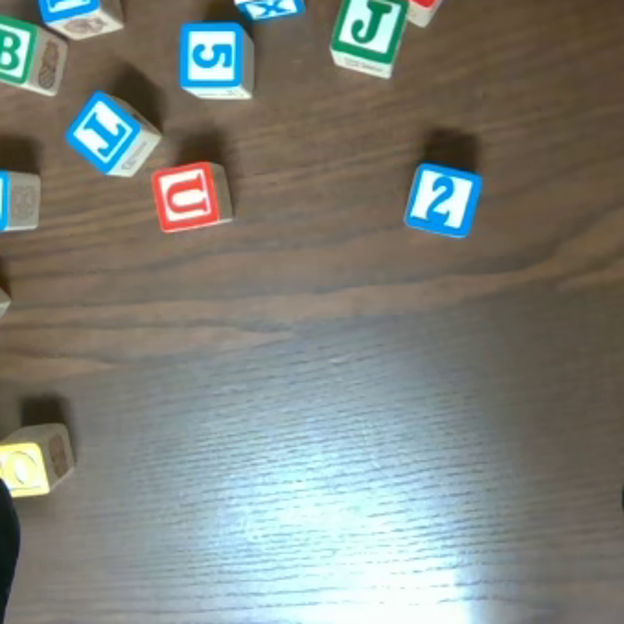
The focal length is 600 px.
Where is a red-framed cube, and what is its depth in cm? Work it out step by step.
Position in the image: (192, 199)
Edges: (186, 167), (197, 226)
Apparent span = √((197 - 186)² + (226 - 167)²) = 60 px
True span ≈ 2.9 cm
Depth = focal length · true span / apparent span = 600 · 2.9 / 60 = 29.0 cm
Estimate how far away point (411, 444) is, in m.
0.326
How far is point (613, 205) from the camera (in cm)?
29.5
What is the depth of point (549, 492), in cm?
32.0
